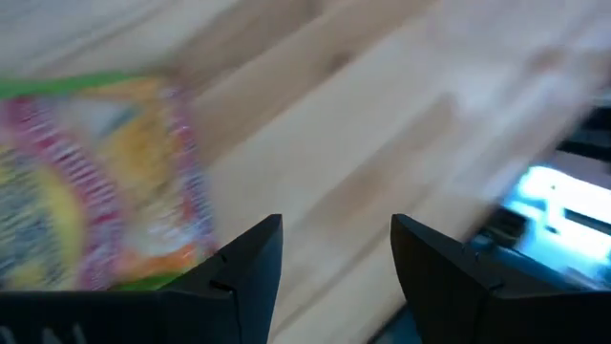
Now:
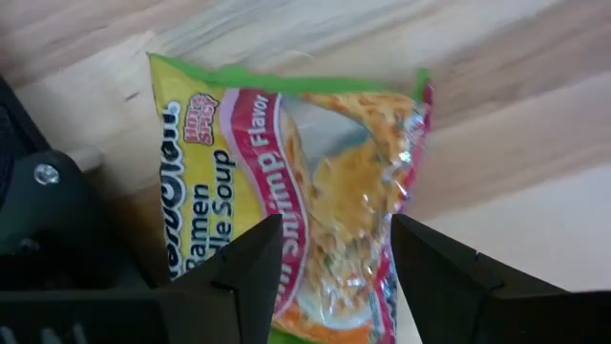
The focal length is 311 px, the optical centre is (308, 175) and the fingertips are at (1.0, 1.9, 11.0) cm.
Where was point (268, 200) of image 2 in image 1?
[72, 176]
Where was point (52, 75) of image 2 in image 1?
out of view
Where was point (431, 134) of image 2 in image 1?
[188, 102]
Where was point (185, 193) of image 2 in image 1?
out of view
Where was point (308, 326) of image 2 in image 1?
[143, 261]
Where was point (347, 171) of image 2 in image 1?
[129, 138]
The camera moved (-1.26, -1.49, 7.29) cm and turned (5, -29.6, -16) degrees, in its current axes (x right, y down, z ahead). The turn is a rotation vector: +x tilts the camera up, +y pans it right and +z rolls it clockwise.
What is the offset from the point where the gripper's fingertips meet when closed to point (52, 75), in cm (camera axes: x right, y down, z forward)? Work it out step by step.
Match in image 1: out of view, so can't triangulate
Depth: about 12.9 cm
Right of the camera: about -10.8 cm
Down from the camera: about -4.2 cm
Offset = (right, down, depth) - fingertips = (-10.8, -4.2, 12.9) - (1.0, 1.9, 11.0) = (-11.8, -6.1, 1.9) cm
Between the fingers? no
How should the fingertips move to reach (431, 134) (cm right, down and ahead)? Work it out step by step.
Match in image 1: (188, 102)
Lens distortion: small
With the camera's turn undone = (188, 102) rotated by (-5, 29.6, 16) degrees = (373, 126)
Shift in x = 373 - 431 = -58 px
Pixels from centre = 373 - 308 = 65 px
Depth = (focal length * move right - pixels from centre * move ahead) / shift = (311 * (-1.26) - 65 * 7.29) / (-58) = (-391.86 - 473.85) / (-58) = -865.71 / (-58) = 14.9 cm
Right of the camera = (x - centre x) * depth / focal length = (431 - 308) * 14.9 / 311 = 5.9 cm
Down from the camera = (y - centre y) * depth / focal length = (134 - 175) * 14.9 / 311 = -2.0 cm
Offset = (right, down, depth) - fingertips = (5.9, -2.0, 14.9) - (1.0, 1.9, 11.0) = (4.9, -3.9, 3.9) cm
Between the fingers? no
